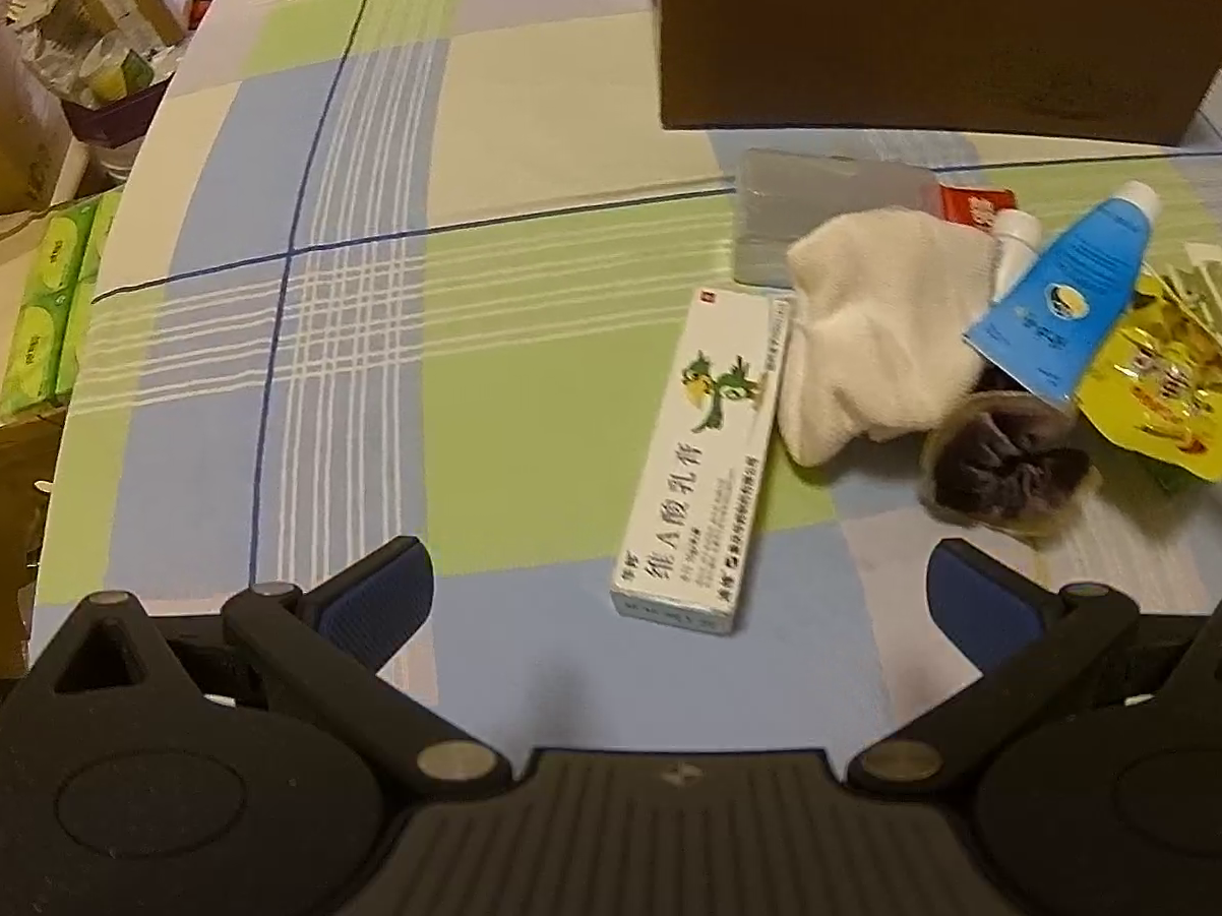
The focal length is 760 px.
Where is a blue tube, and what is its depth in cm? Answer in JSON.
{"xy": [1048, 325], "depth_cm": 26.1}
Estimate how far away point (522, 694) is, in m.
0.230
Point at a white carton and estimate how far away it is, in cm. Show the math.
Location: (681, 564)
Opposite edges: (650, 448), (763, 469)
Span in pixels = sqrt((763 - 650)^2 + (469 - 448)^2) = 115 px
Real span: about 3.8 cm
Depth = focal length * real span / span in pixels = 760 * 3.8 / 115 = 25.1 cm
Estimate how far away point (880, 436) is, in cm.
27.0
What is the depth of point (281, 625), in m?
0.081
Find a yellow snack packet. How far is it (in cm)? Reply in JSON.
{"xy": [1167, 394], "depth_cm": 24.5}
